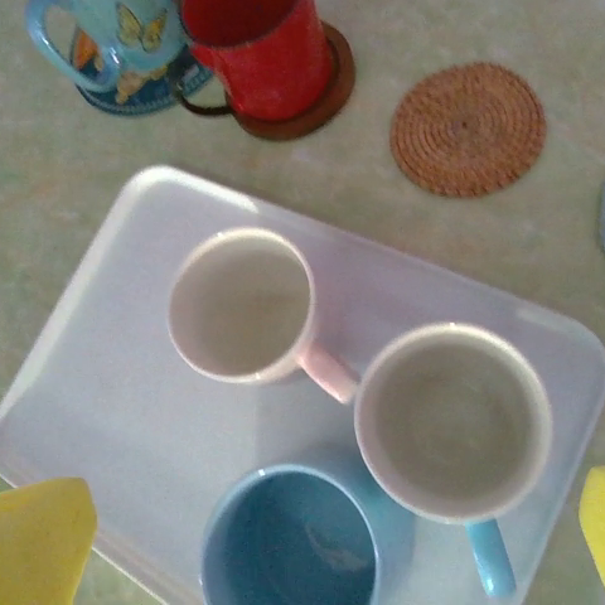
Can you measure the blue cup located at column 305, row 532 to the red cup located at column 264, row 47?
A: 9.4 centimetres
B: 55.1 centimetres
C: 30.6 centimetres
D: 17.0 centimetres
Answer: C
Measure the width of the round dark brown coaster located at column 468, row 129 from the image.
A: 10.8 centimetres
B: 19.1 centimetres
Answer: A
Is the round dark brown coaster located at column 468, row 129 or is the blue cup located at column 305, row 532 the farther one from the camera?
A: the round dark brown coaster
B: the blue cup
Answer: A
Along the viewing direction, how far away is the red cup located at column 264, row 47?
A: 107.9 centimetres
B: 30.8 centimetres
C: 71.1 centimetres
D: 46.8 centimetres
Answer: B
